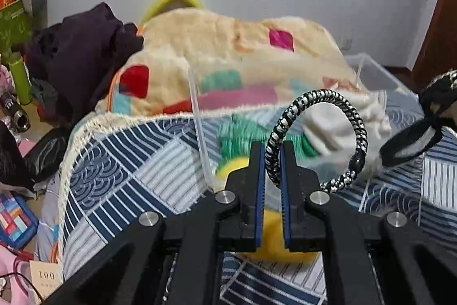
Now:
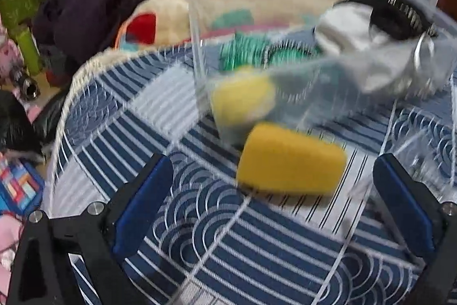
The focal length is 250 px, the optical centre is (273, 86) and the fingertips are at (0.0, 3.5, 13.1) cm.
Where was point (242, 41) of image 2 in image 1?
[239, 125]
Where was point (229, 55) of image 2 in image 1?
[227, 138]
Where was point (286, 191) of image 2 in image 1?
[274, 260]
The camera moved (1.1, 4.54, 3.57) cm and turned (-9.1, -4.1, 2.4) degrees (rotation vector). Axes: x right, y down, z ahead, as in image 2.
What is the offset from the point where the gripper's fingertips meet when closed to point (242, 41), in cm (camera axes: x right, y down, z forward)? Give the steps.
In image 1: (239, 125)
Lens distortion: small
Corrected for the turn = (239, 125) rotated by (9.1, 4.1, -2.4) degrees = (258, 86)
Parallax in y = 86 − 41 = 45 px
Pixels from centre = 86 − 86 = 0 px
Depth = (focal length × move down − pixels from centre × move ahead) / parallax = (250 × 4.54 − 0 × 3.57) / 45 = (1135 − 0) / 45 = 1135 / 45 = 25.2 cm
Right of the camera = (x − centre x) × depth / focal length = (242 − 273) × 25.2 / 250 = -3.1 cm
Down from the camera = (y − centre y) × depth / focal length = (41 − 86) × 25.2 / 250 = -4.5 cm
From the fingertips = (right, down, depth) − fingertips = (-3.1, -4.5, 25.2) − (0.0, 3.5, 13.1) = (-3.1, -8.0, 12.1) cm
Between the fingers? no
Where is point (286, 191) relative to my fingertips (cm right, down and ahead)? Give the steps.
In image 1: (274, 260)
Lens distortion: too large to triangulate
Depth by eye ≈ 14.9 cm
Right of the camera ≈ 0.8 cm
Down from the camera ≈ 6.7 cm
From the fingertips = (right, down, depth) − fingertips = (0.8, 6.7, 14.9) − (0.0, 3.5, 13.1) = (0.8, 3.2, 1.8) cm
Between the fingers? no
